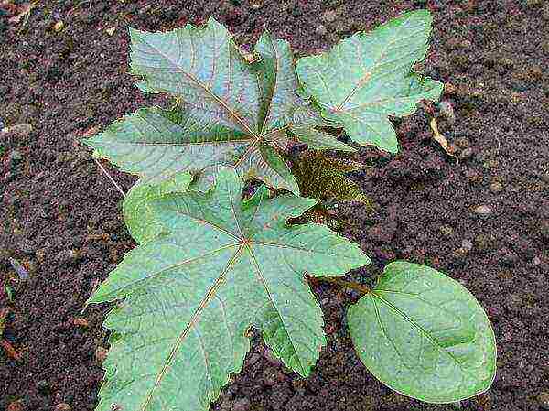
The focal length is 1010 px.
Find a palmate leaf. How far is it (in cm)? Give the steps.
Pixel: (209, 108)
Edge pixels: (84, 141), (306, 101)
Apparent size = √((306 − 84)² + (141 − 101)²) = 226 px
Actual size ≈ 10.3 cm
Distance = focal length × actual size / apparent size = 1010 × 10.3 / 226 = 46.0 cm
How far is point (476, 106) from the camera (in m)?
0.619
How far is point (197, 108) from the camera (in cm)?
46.3
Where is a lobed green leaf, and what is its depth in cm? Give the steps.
Pixel: (371, 78)
Edge pixels: (324, 116), (430, 30)
Apparent size = √((430 − 324)² + (116 − 30)²) = 136 px
Actual size ≈ 6.4 cm
Distance = focal length × actual size / apparent size = 1010 × 6.4 / 136 = 47.5 cm
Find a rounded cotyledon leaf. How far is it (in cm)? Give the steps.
Pixel: (425, 334)
Edge pixels: (368, 294), (489, 385)
Apparent size = √((489 − 368)² + (385 − 294)²) = 151 px
Actual size ≈ 7.0 cm
Distance = focal length × actual size / apparent size = 1010 × 7.0 / 151 = 46.8 cm
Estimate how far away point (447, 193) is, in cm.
59.0
